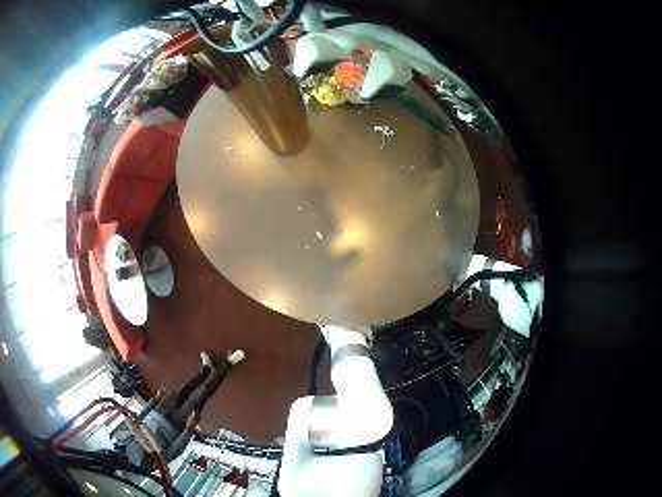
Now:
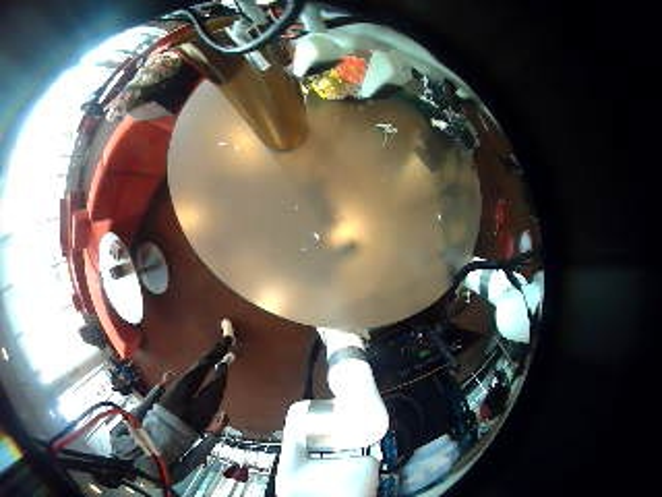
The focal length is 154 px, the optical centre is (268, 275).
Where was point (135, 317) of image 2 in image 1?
[139, 319]
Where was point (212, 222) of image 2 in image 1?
[218, 224]
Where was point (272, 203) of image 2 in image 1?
[276, 206]
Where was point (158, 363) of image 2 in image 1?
[160, 366]
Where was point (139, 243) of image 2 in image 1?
[145, 245]
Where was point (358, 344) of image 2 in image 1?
[362, 342]
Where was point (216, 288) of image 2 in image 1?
[220, 292]
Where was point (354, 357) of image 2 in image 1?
[358, 354]
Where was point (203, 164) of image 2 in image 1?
[210, 168]
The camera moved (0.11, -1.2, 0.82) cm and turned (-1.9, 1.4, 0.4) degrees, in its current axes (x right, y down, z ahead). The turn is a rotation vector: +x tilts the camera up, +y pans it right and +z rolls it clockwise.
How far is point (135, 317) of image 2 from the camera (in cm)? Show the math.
Same point in image 1: (139, 319)
Lens distortion: too large to triangulate
Depth by eye ≈ 105.5 cm
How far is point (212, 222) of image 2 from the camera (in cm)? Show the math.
Same point in image 1: (218, 224)
Lens distortion: small
With the camera's turn undone = (218, 224) rotated by (1.9, -1.4, -0.4) degrees = (213, 218)
Parallax in y = 218 - 222 = -4 px, too small to triangulate
Depth by eye ≈ 34.2 cm
